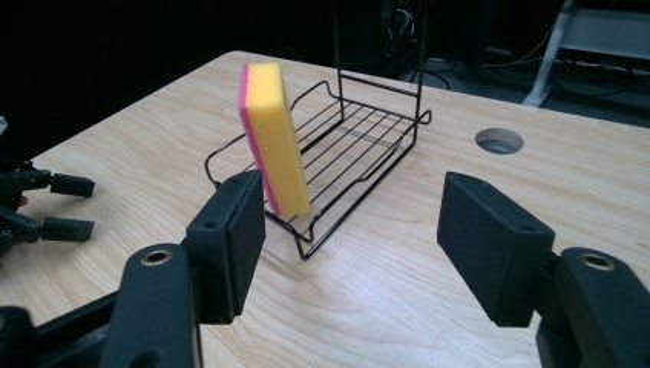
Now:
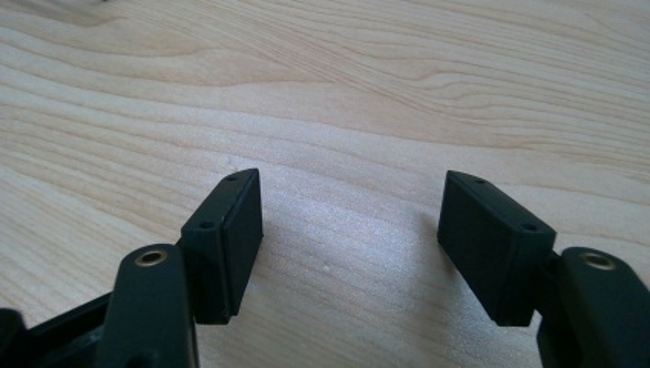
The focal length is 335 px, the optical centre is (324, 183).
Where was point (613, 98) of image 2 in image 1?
out of view
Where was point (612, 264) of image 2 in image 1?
on the gripper
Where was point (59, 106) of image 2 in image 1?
[285, 342]
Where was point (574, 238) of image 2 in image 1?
out of view
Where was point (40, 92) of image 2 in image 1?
[275, 330]
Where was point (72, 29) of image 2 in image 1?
[288, 282]
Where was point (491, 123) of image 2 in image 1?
out of view
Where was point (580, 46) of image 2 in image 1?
hidden
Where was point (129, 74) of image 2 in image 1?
[321, 323]
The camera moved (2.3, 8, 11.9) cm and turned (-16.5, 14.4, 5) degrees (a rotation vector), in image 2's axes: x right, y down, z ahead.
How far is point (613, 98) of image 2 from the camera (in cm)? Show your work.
Match in image 1: out of view, so can't triangulate
Estimated depth ~ 13.8 cm
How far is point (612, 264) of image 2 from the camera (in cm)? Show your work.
Match in image 1: it moves with the camera, so can't triangulate
Estimated depth ~ 6.1 cm
